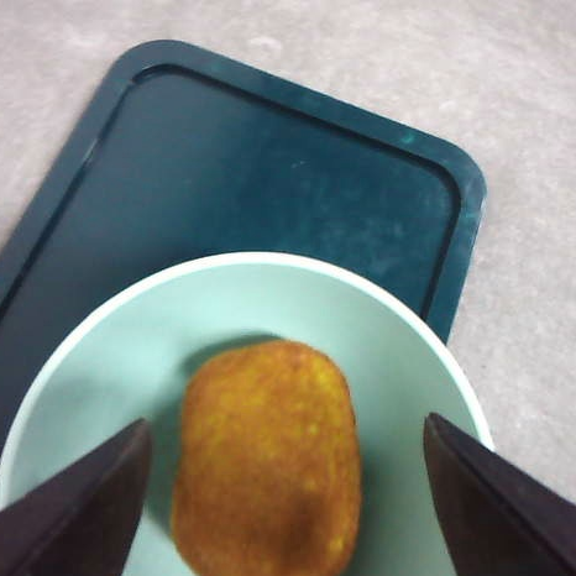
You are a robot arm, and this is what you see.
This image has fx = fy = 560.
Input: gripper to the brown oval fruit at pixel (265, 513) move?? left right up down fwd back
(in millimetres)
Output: 7 mm left / 34 mm down / 13 mm forward
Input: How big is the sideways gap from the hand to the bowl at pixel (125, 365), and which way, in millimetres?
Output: 49 mm left
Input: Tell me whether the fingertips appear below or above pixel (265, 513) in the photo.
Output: above
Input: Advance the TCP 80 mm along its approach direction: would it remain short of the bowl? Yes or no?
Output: no
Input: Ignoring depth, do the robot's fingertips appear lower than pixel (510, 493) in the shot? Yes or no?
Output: no
